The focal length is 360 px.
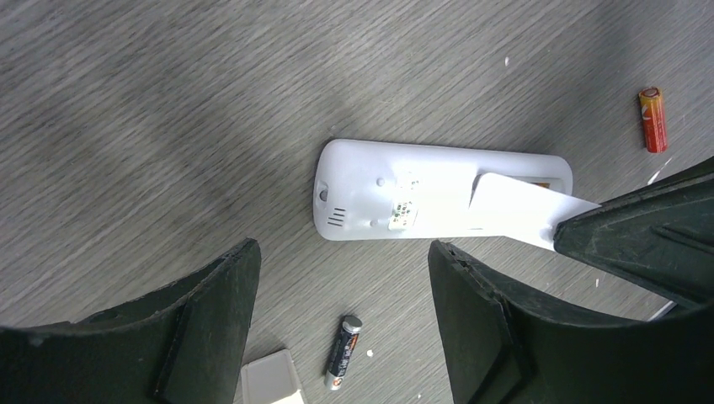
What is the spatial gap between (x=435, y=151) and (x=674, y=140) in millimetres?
198

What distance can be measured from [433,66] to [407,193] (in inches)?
2.34

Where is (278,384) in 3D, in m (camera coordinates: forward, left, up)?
(0.169, 0.037, -0.085)

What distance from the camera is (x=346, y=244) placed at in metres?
0.180

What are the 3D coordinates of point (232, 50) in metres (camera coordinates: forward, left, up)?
(0.133, 0.046, 0.056)

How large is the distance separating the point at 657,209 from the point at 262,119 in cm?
16.1

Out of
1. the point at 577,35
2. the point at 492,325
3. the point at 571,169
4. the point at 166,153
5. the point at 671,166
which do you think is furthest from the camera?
the point at 671,166

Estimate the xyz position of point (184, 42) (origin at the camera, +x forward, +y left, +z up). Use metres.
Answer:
(0.127, 0.060, 0.056)

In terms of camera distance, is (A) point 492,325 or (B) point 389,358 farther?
(B) point 389,358

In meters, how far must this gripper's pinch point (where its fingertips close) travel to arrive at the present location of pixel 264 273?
0.047

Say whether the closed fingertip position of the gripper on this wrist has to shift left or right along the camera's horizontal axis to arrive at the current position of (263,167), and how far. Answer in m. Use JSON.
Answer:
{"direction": "left", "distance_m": 0.036}

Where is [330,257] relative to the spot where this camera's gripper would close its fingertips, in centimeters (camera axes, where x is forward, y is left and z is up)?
(3.0, 1.0, -0.8)

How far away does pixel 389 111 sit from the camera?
0.164m

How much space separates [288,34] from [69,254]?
0.118 metres

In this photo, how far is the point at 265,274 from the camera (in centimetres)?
17.0

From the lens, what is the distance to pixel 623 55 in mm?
203

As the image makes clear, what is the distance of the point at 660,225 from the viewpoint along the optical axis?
5.66 inches

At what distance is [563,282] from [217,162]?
9.60 inches

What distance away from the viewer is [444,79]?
0.168 meters

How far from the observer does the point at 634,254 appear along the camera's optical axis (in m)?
0.150

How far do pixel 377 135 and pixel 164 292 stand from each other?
109 mm

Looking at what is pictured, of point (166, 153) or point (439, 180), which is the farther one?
point (439, 180)

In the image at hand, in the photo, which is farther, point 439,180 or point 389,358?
point 389,358

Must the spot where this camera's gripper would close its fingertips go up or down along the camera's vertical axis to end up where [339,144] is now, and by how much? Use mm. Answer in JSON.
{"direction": "up", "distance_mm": 43}

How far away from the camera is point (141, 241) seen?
0.474 feet

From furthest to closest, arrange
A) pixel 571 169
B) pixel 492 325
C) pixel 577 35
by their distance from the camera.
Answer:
pixel 571 169 > pixel 577 35 > pixel 492 325

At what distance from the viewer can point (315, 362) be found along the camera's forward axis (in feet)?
0.656
